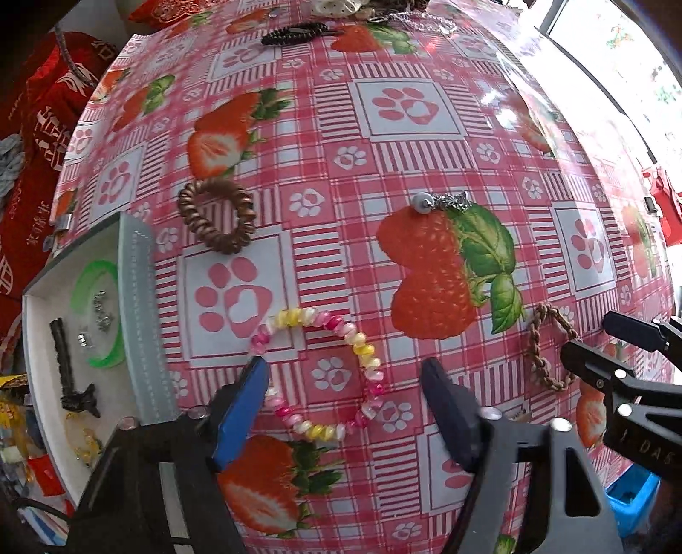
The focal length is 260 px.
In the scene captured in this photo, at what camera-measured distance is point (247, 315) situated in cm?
13.5

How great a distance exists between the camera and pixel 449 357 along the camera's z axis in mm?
129

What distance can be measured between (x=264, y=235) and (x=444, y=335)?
4.42 inches

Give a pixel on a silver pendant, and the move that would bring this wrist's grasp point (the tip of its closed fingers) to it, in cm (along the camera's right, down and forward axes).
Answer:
(443,202), offset (5.8, -8.6, 0.8)

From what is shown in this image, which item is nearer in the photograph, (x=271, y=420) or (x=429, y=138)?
(x=271, y=420)

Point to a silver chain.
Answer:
[426,18]

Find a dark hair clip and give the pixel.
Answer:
(298, 33)

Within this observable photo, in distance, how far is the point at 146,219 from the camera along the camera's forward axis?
0.480 ft

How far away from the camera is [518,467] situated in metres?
0.118

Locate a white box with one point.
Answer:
(43, 307)

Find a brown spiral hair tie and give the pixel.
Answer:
(215,215)

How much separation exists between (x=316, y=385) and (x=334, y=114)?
171 mm

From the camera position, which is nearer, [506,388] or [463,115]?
[506,388]

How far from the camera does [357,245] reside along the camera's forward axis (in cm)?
13.8

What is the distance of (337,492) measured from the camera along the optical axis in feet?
0.397

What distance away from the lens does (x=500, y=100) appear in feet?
0.504

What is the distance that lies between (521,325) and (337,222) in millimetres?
124

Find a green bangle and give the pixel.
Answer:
(99, 315)

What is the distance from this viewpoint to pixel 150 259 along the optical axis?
0.447ft

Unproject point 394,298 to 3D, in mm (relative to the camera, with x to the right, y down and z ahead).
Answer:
(26, 4, 134)

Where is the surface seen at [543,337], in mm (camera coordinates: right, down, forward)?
(125, 29, 128)

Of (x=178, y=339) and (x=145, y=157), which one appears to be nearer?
(x=178, y=339)

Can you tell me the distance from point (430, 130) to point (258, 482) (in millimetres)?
252
